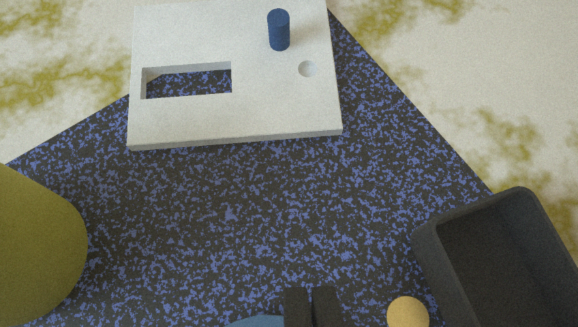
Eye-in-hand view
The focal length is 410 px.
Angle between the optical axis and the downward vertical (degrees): 19
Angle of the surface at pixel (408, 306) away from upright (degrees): 90
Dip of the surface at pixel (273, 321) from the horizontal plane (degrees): 0
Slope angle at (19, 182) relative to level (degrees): 89
